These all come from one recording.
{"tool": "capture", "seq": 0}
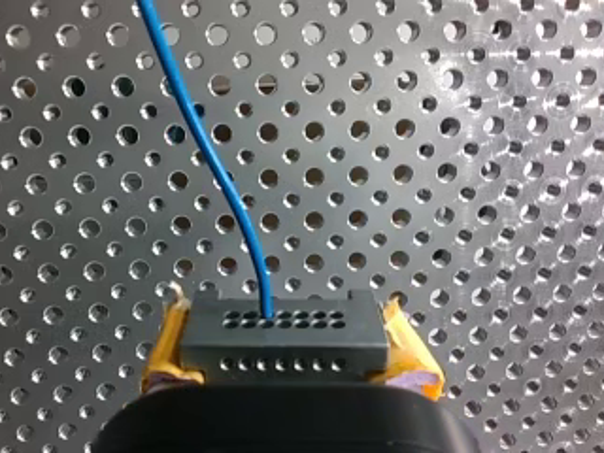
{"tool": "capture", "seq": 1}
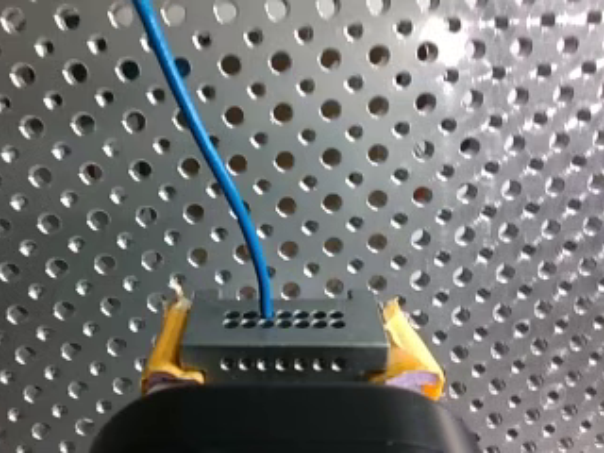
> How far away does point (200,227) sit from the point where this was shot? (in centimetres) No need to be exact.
24
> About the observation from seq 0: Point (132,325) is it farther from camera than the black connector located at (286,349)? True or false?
true
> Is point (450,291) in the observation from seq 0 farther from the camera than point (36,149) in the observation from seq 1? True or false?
true
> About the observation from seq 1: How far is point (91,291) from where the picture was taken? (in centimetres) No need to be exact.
25
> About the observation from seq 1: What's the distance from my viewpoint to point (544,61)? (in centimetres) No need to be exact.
25
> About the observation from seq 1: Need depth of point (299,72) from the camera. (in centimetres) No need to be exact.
23
